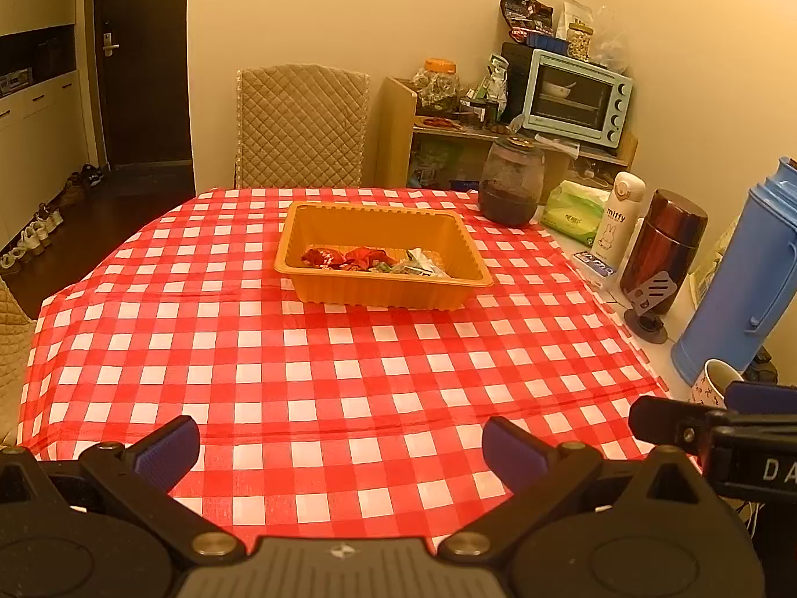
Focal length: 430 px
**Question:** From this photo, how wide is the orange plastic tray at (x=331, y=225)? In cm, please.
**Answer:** About 27.6 centimeters

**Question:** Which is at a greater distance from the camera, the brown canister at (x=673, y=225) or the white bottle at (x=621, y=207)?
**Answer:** The white bottle

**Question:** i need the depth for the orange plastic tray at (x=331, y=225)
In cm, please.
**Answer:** About 68.8 centimeters

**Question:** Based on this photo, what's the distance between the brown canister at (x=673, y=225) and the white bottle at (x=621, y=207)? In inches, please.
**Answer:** About 4.8 inches

